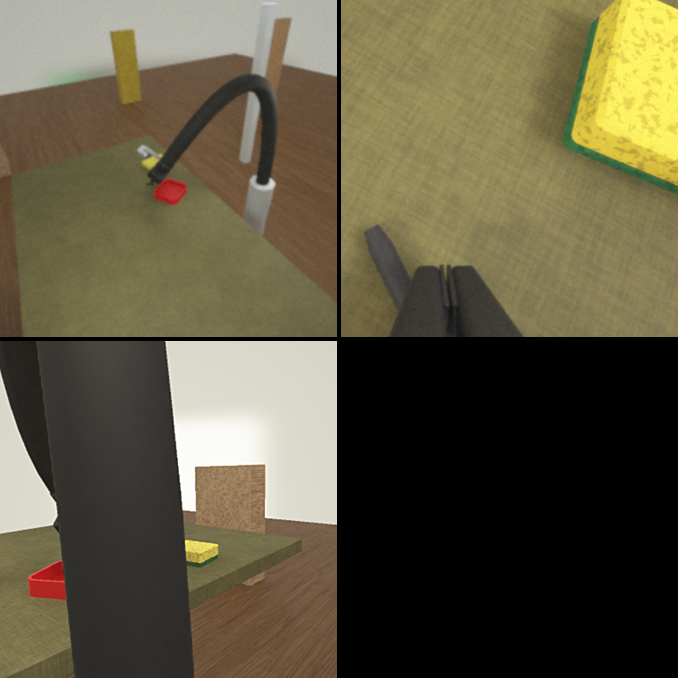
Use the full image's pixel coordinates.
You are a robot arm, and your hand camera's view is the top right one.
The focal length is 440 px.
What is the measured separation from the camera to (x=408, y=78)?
0.17 metres

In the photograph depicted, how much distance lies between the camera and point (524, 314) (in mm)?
160

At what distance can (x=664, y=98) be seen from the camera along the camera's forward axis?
0.571 feet

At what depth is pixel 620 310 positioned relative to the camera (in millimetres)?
175

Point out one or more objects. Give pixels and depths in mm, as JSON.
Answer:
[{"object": "plug", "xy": [388, 264], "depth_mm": 138}]

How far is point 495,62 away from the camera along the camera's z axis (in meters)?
0.18

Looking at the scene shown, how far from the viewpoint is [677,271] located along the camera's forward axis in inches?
7.42

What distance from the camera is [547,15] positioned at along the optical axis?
7.81 inches

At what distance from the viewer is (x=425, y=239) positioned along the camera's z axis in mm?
152
